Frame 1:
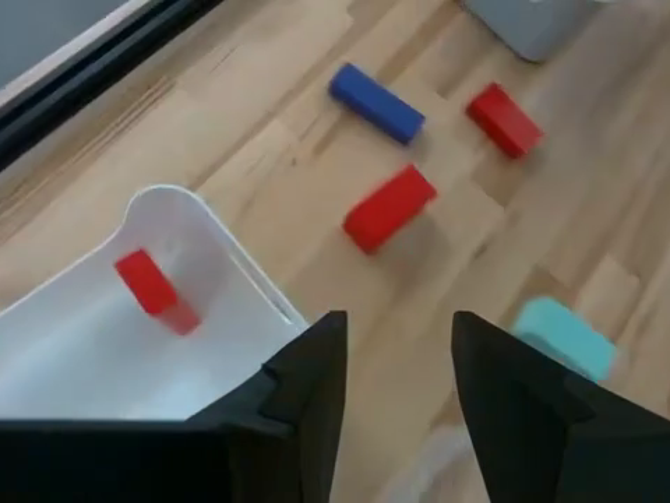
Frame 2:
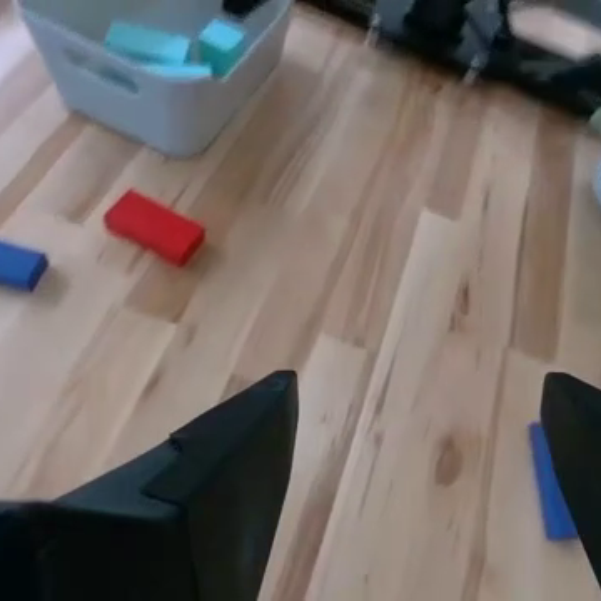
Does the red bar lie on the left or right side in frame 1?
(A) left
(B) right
A
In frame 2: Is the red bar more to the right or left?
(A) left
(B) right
A
